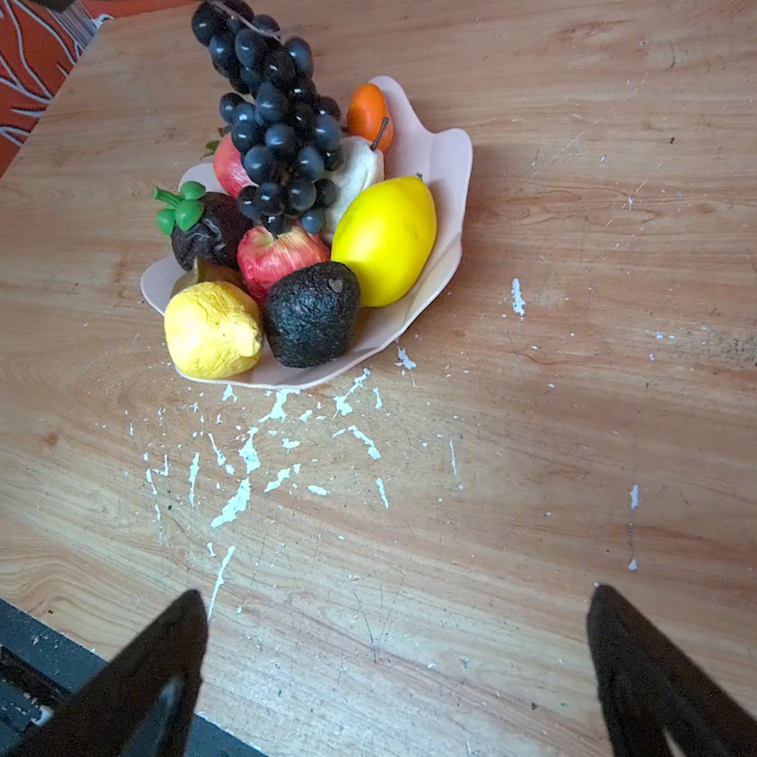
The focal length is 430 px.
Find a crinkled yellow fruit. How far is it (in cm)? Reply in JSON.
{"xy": [212, 328], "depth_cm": 23.7}
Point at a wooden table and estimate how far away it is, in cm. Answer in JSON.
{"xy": [692, 340], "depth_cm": 26.0}
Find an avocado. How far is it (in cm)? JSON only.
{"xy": [312, 314], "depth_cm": 24.4}
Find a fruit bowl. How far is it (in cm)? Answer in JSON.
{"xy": [452, 154], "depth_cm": 29.0}
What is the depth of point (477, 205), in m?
0.343
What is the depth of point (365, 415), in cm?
30.4
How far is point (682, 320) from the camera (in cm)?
26.5
